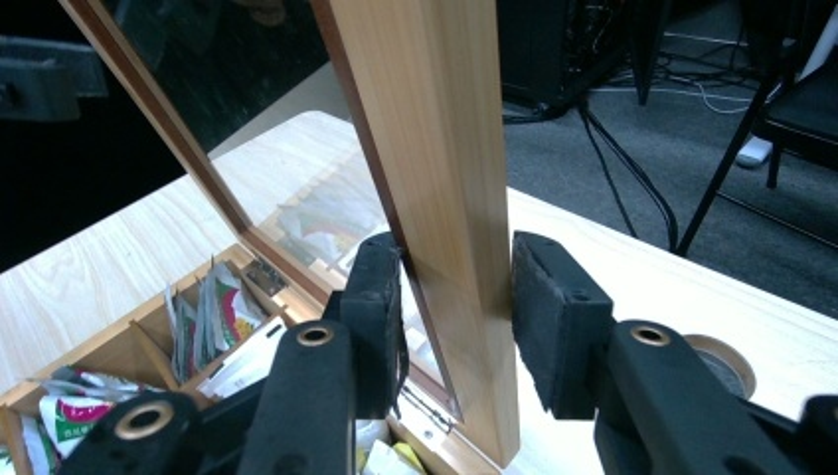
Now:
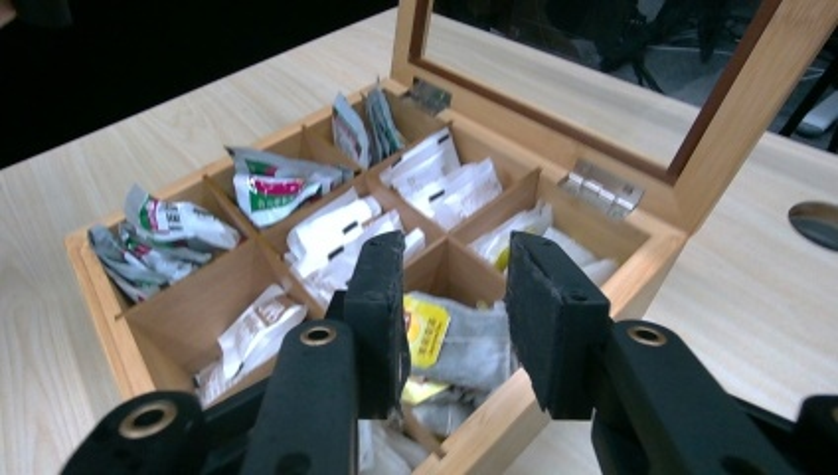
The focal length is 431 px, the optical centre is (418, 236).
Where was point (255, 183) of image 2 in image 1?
[61, 408]
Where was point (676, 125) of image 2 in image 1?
hidden
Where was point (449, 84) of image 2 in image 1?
[284, 262]
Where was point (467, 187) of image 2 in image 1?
hidden
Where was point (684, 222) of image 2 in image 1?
[495, 457]
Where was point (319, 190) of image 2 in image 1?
hidden
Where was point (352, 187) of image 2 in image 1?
hidden
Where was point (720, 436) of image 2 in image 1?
on the gripper
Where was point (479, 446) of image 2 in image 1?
out of view
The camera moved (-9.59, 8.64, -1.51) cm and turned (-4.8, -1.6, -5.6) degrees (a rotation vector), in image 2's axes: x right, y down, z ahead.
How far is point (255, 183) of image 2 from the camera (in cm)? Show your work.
In image 1: (61, 408)
Lens distortion: small
Without the rotation = (61, 408) rotated by (4.8, 1.6, 5.6) degrees = (77, 331)
Disparity in x = 77 - 255 = -178 px
Pixels from centre = 77 - 418 = -341 px
Depth = (focal length * move right - pixels from centre * move ahead) / disparity = (431 * (-9.59) - (-341) * (-1.51)) / (-178) = (-4133.29 - 514.91) / (-178) = -4648.2 / (-178) = 26.1 cm
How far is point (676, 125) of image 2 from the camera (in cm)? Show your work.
In image 1: hidden, so can't triangulate
Depth: about 20.1 cm
